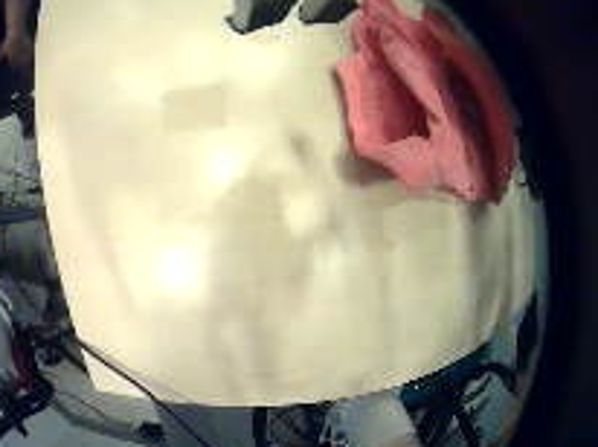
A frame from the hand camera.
Query: Which of pixel (193, 442) and pixel (169, 85) is the camera farther from?
Result: Pixel (193, 442).
Query: Is pixel (178, 149) less than 10 centimetres away from where the picture was taken? (yes/no)
Result: No.
Query: Distance between pixel (178, 149) and pixel (39, 137) please
Round it. Write numbers in words.
Result: Twenty-one centimetres.
Query: Camera distance of pixel (187, 219)? Round it. Write numbers in words.
Result: Nineteen centimetres.
